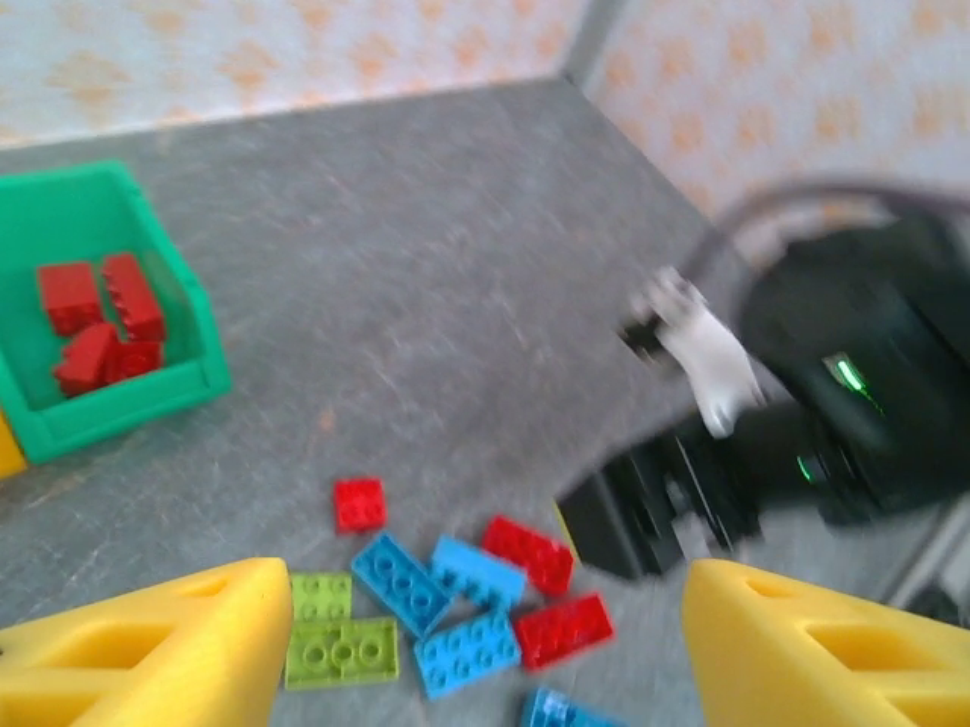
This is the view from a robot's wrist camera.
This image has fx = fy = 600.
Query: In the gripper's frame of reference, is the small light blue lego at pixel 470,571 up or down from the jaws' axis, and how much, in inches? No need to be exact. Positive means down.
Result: 9
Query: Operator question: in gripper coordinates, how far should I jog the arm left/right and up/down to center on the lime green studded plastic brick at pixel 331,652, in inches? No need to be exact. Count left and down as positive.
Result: 4, 9
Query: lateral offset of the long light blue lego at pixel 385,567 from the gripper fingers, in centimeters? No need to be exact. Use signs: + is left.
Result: 6
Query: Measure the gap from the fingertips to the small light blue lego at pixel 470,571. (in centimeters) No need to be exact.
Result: 31
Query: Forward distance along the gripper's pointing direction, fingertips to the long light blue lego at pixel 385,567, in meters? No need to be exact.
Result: 0.22
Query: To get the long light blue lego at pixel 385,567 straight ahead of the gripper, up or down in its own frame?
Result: down
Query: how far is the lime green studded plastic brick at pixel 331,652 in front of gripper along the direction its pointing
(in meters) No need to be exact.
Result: 0.17
